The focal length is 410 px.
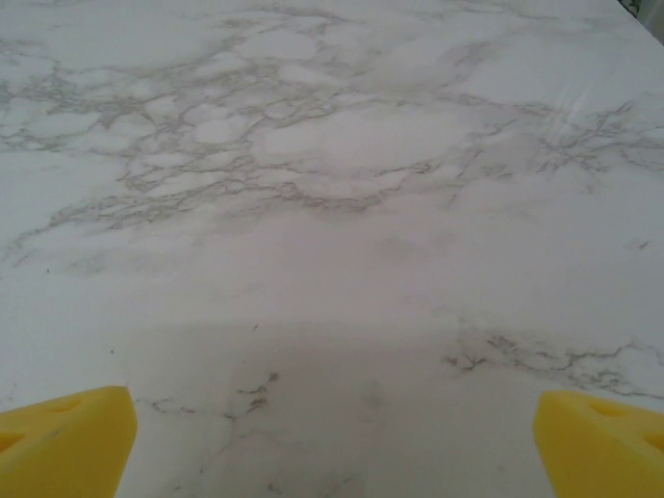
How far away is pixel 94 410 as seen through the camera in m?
0.08

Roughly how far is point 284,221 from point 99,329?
9.0 cm

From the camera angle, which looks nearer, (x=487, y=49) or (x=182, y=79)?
(x=182, y=79)

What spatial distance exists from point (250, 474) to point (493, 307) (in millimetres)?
111

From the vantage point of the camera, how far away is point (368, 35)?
0.30 m

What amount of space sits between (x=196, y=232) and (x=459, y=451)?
14.2 centimetres

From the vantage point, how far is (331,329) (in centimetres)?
16.2

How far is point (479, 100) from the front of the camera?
253mm

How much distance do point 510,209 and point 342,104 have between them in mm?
119

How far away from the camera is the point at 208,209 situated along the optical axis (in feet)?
0.66

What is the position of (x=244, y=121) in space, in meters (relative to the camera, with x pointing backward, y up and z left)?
(-0.241, 0.076, 0.052)

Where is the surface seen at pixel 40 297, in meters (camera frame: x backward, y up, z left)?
(-0.171, -0.021, 0.123)

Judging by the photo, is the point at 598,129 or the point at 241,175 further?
the point at 598,129

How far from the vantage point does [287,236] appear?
18.9cm

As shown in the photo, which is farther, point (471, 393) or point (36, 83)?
point (36, 83)

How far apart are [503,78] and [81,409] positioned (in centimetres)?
28.8

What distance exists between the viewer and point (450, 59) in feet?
0.93

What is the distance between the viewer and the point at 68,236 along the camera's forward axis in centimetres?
19.0

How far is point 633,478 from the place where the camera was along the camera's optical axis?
64 millimetres

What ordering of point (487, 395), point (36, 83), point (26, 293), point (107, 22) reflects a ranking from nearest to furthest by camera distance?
point (487, 395) → point (26, 293) → point (36, 83) → point (107, 22)

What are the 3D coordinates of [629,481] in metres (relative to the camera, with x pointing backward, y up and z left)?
(-0.064, -0.037, -0.048)

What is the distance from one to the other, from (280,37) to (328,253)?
20.1 cm

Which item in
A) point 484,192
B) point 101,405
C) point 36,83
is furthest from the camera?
point 36,83
